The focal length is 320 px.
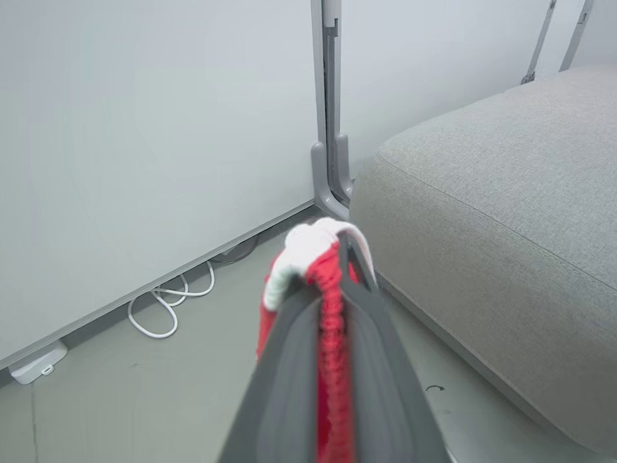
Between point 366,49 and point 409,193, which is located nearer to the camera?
point 409,193

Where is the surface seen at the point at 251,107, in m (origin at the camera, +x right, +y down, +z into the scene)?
(-0.112, -0.248, 0.633)

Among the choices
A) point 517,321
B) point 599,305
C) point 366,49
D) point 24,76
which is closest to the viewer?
point 599,305

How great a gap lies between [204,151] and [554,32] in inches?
53.94

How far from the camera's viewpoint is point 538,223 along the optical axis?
351mm

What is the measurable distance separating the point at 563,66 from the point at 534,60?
117 mm

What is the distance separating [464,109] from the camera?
2.009 feet

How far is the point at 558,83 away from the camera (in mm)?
671

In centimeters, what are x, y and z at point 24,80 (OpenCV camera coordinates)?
(-37.6, -19.9, 42.6)

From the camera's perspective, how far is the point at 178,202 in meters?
0.650

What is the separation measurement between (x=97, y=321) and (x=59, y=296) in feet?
0.515

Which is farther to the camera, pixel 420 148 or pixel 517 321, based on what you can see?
pixel 420 148

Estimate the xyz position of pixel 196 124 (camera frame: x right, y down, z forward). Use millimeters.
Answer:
(-204, -197, 590)

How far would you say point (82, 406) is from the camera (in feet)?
1.973

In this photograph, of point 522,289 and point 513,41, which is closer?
point 522,289

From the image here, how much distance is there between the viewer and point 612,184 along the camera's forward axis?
36.2 cm

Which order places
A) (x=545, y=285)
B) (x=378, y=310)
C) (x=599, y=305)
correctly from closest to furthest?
(x=378, y=310)
(x=599, y=305)
(x=545, y=285)

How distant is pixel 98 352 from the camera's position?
0.680 m

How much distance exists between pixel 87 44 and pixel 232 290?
530 mm

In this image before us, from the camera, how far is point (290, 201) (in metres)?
0.836

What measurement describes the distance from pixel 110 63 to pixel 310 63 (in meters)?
0.365

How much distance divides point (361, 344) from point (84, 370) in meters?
0.783

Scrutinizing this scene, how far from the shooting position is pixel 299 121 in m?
0.721
